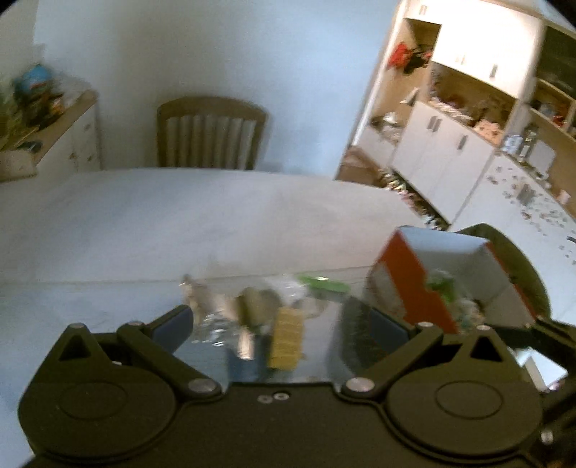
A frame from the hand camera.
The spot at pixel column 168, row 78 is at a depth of 85.2 centimeters.
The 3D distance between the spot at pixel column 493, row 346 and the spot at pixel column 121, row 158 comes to 131.6 centimeters.
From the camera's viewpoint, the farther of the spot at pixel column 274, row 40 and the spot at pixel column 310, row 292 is the spot at pixel column 274, row 40.
